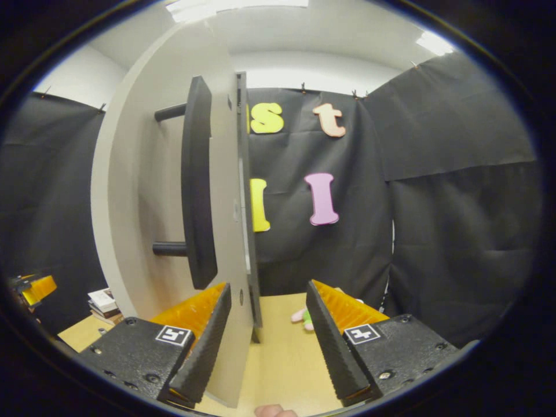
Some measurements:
Which is closer: the point at column 405, row 291, the point at column 375, row 118? Answer in JSON. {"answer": "point at column 405, row 291"}
Report the depth value at the point at column 356, row 279. [centimetres] Roughly is fine. Answer in JSON. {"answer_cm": 95}
What's the depth of the point at column 353, row 154 in this frame (centimetres)? Roughly is fine. Answer in JSON. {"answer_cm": 101}
